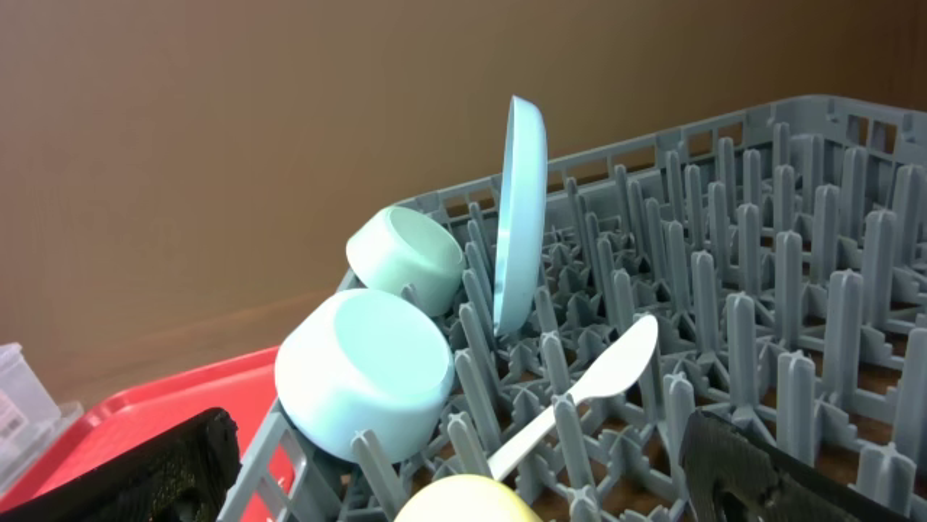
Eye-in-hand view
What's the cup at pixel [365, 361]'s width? 11 cm.
